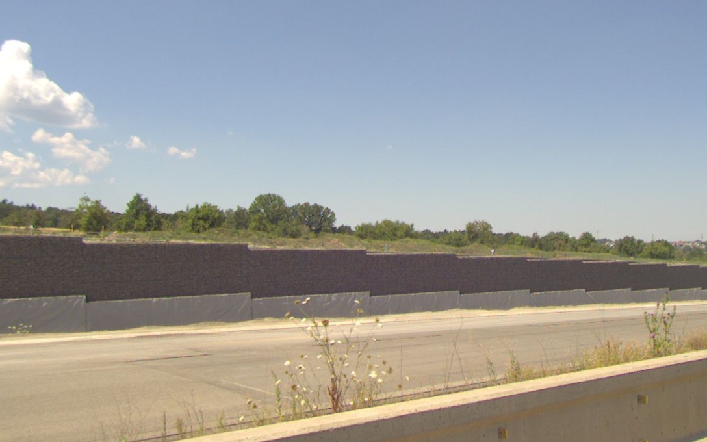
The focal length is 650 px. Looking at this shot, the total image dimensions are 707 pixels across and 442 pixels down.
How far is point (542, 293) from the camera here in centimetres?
6066

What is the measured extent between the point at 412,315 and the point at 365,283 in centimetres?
469

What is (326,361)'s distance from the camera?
20940 millimetres

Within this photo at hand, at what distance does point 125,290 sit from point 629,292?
187 ft

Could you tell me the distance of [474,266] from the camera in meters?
54.6

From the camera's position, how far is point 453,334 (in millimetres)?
30319

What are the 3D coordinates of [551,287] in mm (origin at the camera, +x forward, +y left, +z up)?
(62043, -19235, -6224)

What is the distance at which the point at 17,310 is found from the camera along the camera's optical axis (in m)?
31.5

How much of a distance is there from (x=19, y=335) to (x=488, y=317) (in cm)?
2792

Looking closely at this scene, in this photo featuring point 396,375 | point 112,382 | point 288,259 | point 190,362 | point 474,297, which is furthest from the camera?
point 474,297

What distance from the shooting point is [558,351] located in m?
23.7

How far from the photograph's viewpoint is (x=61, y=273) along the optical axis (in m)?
33.2

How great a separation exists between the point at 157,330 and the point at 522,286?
3702cm

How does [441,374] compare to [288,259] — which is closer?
[441,374]

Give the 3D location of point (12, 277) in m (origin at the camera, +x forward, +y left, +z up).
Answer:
(31.68, 16.69, -2.69)

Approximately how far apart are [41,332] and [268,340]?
1269cm

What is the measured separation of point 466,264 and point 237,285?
21918 mm

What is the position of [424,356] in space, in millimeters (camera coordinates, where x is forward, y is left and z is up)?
(22042, -2471, -4511)

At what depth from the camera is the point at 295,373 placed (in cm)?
1829

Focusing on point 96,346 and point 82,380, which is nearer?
point 82,380

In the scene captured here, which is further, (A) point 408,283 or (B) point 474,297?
(B) point 474,297

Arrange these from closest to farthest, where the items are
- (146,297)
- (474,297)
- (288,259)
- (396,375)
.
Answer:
(396,375) → (146,297) → (288,259) → (474,297)

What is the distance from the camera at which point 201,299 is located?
3781 centimetres
